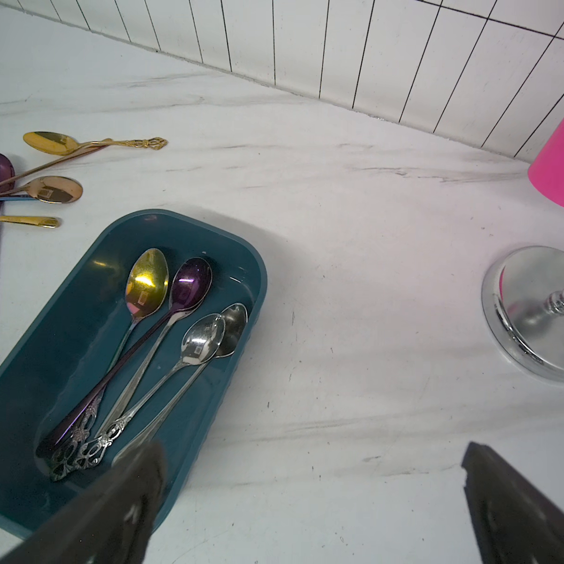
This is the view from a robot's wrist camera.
left or right for the purple spoon at pixel (192, 280)
Answer: left
Is the handle at pixel (29, 220) on the gripper's right or left side?
Answer: left
Lateral offset direction of the silver spoon at pixel (233, 314) relative to the TCP: left or right?
Answer: left
The purple spoon at pixel (192, 280): how far in front of the fingers, along the direction the hand points (cm)? Roughly is fine. Just the number.
Answer: 22
Would moving the gripper 10 cm in its pointing direction leave it still before the handle at pixel (29, 220)? Yes or no?
Answer: yes
